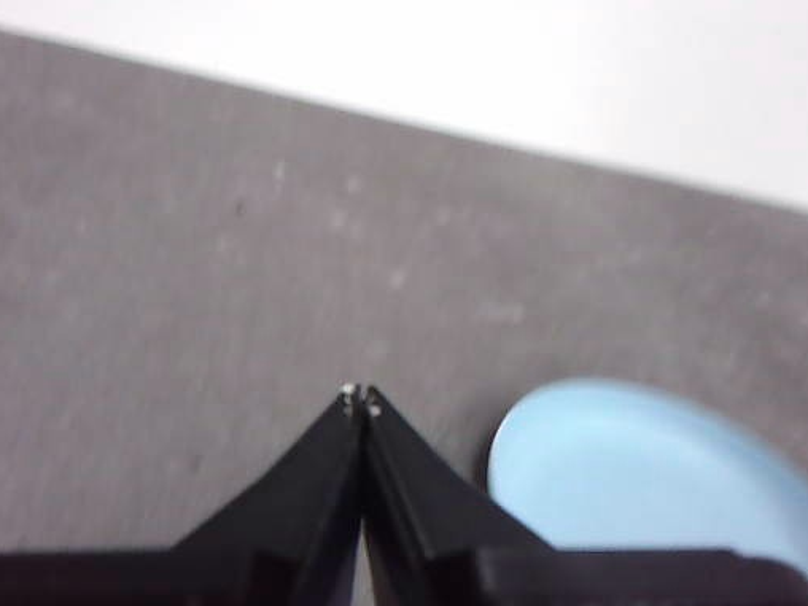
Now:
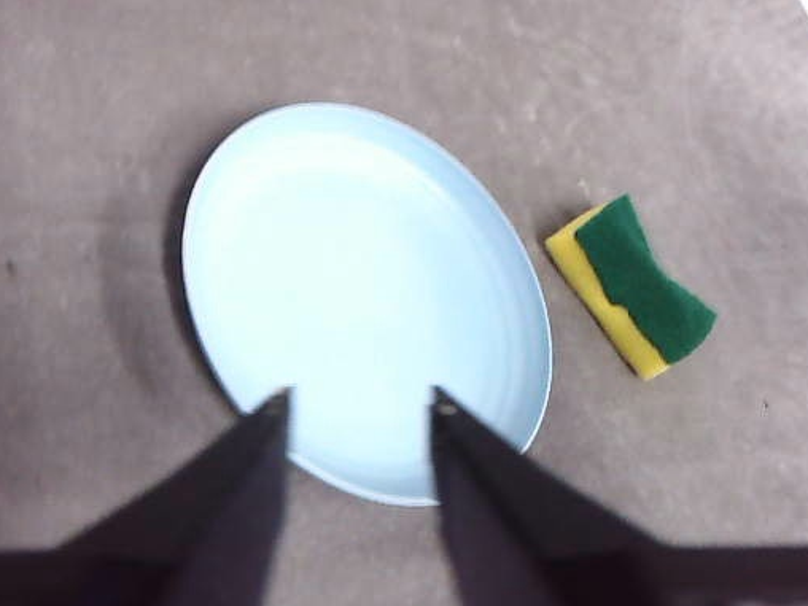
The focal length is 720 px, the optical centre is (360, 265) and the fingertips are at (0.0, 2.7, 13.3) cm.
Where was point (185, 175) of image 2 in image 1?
[486, 436]
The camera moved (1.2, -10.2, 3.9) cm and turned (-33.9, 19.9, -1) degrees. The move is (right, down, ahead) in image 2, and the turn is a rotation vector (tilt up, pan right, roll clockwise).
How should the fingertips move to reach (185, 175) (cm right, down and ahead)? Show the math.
In image 1: (486, 436)
Lens distortion: small
With the camera's turn undone = (486, 436) rotated by (33.9, -19.9, 1) degrees = (226, -10)
Shift in y = -10 - 175 = -185 px
Pixels from centre = -10 - 265 = -275 px
Depth = (focal length × move down - pixels from centre × move ahead) / shift = (720 × (-10.2) - (-275) × 3.9) / (-185) = (-7344 - (-1072.5)) / (-185) = -6271.5 / (-185) = 33.9 cm
Right of the camera = (x - centre x) × depth / focal length = (185 - 360) × 33.9 / 720 = -8.2 cm
Down from the camera = (y - centre y) × depth / focal length = (175 - 265) × 33.9 / 720 = -4.2 cm
From the fingertips = (right, down, depth) - fingertips = (-8.2, -4.2, 33.9) - (0.0, 2.7, 13.3) = (-8.2, -6.9, 20.6) cm
If I closed now, would that point be between the fingertips? no
